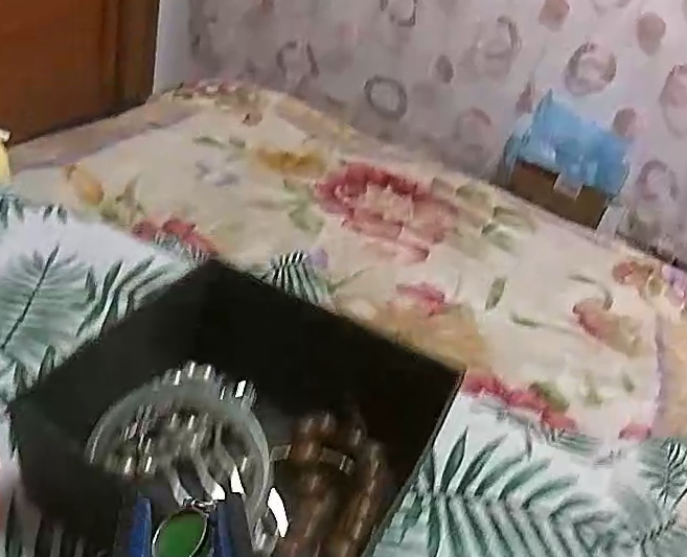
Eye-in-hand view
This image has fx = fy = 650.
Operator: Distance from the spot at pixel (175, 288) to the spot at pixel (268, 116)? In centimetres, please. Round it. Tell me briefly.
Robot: Looks like 118 cm.
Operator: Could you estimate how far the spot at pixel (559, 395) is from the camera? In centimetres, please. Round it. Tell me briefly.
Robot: 83 cm.
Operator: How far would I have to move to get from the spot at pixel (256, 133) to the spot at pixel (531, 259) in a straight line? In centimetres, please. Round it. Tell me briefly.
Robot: approx 60 cm
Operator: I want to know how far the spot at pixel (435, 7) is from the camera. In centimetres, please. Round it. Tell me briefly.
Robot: 192 cm, roughly.
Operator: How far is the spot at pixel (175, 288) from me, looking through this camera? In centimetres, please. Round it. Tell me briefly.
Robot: It's roughly 27 cm from the lens.
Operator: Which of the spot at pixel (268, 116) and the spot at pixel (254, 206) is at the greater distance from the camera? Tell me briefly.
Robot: The more distant is the spot at pixel (268, 116).
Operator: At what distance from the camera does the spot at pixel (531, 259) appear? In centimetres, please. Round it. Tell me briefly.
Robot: It's about 117 cm away.
